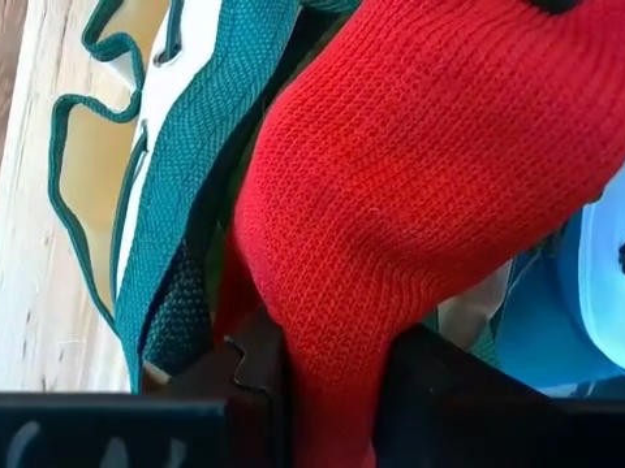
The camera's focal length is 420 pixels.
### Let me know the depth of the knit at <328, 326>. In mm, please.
73 mm.

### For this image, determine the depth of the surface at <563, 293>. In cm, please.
63.6 cm.

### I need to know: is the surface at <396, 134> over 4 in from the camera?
No.

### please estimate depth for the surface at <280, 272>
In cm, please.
7.5 cm.

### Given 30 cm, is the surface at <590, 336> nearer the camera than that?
No.

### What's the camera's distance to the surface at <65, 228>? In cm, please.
21.1 cm.

